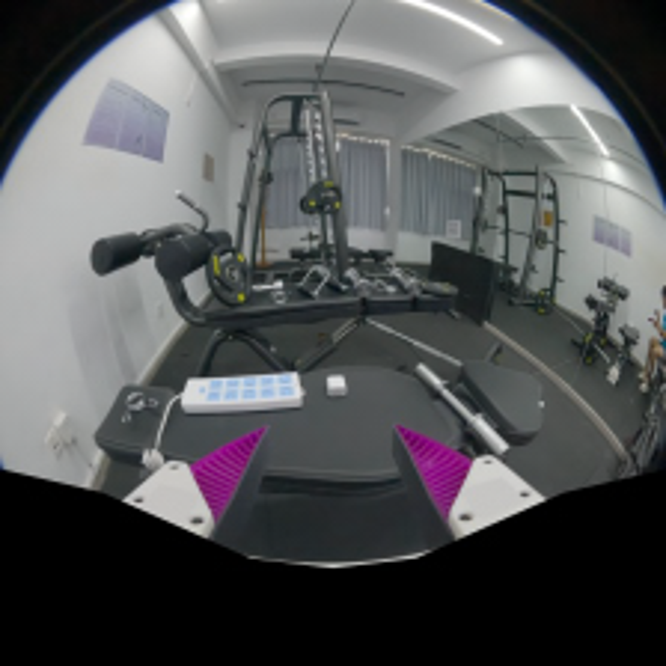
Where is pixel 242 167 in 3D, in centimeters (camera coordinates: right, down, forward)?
(-141.8, -255.3, 327.3)

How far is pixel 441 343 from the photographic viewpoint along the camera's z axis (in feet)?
6.80

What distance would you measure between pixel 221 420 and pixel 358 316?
795 mm

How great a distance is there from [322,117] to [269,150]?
1.23m

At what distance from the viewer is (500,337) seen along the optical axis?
2.14 metres

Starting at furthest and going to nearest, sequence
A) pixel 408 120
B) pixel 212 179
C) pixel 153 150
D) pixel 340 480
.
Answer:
pixel 408 120 > pixel 212 179 > pixel 153 150 > pixel 340 480

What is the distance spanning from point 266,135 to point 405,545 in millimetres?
3324

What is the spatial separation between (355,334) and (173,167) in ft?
6.96

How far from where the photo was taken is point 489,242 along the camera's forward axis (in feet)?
15.14

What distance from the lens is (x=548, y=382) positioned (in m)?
1.49

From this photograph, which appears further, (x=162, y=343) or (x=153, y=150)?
(x=162, y=343)

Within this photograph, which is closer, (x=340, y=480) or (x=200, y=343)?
(x=340, y=480)

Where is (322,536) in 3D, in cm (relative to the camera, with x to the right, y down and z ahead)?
(-3.8, 71.9, 69.8)

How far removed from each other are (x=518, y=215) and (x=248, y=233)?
16.746 ft

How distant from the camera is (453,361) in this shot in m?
1.38

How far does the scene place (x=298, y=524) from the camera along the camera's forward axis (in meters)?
0.73

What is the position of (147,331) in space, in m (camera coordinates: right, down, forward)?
(-1.246, -0.004, 1.412)

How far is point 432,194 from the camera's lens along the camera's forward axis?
449.0 centimetres

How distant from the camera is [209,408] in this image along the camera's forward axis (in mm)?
540

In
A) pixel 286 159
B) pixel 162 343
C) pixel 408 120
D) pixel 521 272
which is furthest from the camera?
pixel 521 272

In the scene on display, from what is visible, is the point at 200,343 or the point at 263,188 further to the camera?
the point at 263,188

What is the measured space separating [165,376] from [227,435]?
1337mm

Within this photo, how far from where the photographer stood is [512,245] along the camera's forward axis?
13.629 feet
